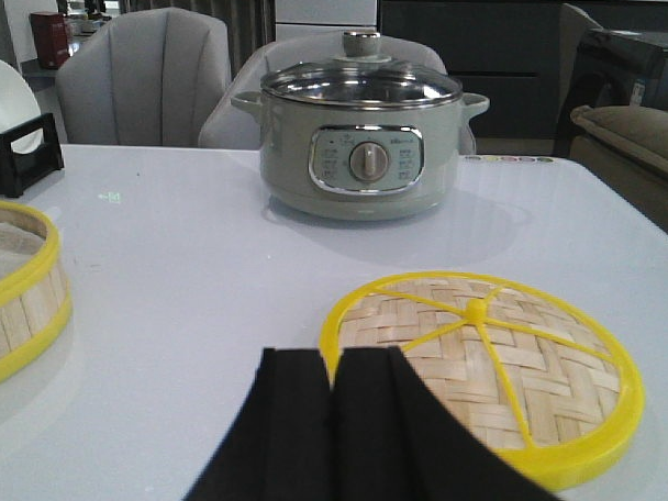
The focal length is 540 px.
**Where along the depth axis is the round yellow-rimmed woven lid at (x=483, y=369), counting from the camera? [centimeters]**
35cm.

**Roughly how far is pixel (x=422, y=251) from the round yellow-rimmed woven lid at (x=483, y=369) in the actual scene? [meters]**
0.24m.

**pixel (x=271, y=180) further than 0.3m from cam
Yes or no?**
Yes.

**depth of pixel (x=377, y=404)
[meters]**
0.10m.

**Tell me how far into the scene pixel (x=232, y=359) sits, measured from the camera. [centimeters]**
40cm.

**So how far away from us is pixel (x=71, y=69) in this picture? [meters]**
1.41m.

